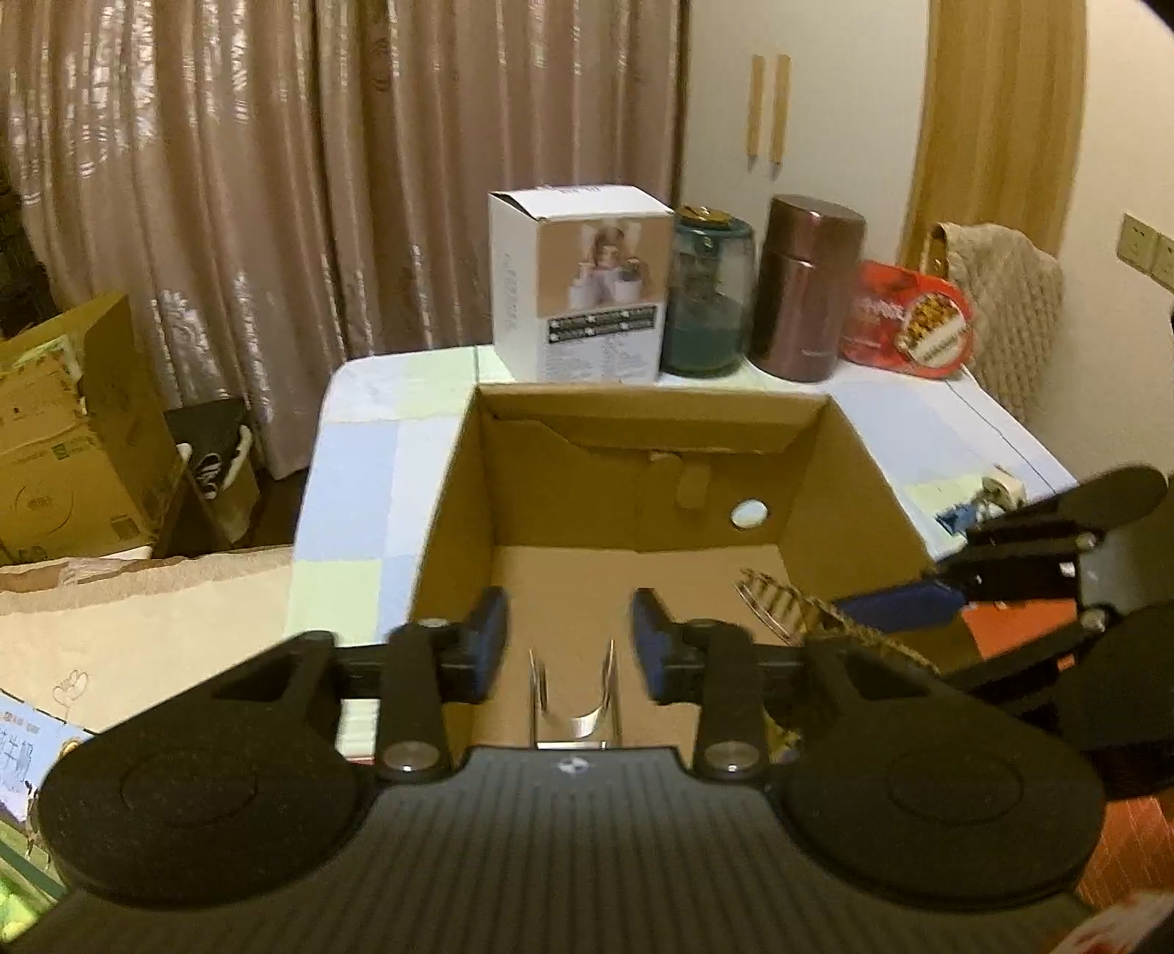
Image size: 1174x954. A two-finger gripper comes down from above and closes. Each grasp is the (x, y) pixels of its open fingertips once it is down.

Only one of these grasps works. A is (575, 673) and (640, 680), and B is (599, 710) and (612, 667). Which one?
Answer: A

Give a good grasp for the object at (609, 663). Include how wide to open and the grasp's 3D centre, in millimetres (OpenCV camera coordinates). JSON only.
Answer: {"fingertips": [[581, 682], [630, 693]], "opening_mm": 29, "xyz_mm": [19, 125, 289]}

